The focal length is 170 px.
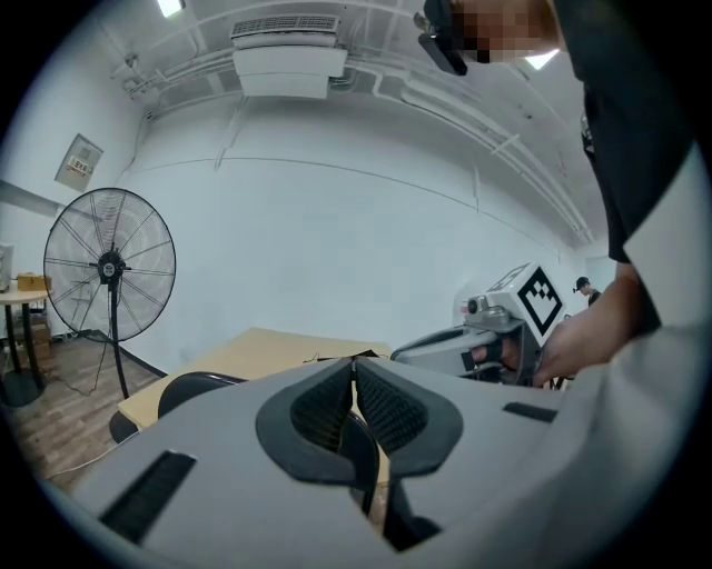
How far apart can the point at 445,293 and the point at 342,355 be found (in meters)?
1.096

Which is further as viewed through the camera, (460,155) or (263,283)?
(460,155)

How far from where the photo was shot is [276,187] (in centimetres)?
124.5

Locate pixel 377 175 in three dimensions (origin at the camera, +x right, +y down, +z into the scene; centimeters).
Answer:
(21.0, -98.1, 139.6)

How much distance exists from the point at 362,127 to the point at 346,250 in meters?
1.392

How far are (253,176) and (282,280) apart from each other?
0.990 meters

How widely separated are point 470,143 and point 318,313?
2.832 metres

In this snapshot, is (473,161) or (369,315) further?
(473,161)

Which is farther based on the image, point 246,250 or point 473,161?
point 473,161

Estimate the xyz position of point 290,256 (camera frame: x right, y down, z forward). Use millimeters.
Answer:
(-495, -192, 1245)

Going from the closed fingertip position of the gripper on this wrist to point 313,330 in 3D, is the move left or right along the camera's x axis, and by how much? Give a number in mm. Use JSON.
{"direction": "left", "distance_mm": 331}

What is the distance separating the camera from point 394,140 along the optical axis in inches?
57.22

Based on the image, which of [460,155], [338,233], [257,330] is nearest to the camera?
[257,330]

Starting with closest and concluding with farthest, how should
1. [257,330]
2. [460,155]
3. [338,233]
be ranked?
1. [257,330]
2. [338,233]
3. [460,155]

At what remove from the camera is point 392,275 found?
1369 millimetres

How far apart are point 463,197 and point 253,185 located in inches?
82.89

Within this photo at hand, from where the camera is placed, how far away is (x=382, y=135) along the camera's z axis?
4.707 feet

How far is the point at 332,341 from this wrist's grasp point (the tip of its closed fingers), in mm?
1149

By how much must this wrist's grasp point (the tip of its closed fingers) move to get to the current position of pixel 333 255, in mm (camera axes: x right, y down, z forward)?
(-178, -257, 1189)

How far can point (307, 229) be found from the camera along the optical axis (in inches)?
50.17

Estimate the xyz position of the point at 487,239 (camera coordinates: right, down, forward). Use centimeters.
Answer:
(149.7, -46.9, 157.9)

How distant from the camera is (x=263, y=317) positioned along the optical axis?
1189 mm

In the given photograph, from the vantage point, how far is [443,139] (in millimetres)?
1579

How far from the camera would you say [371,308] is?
1330 mm

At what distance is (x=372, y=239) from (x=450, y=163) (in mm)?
1410

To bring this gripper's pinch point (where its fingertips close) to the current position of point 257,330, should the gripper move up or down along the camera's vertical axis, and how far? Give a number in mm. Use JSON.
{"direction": "down", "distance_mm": 311}

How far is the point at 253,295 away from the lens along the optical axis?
46.59 inches
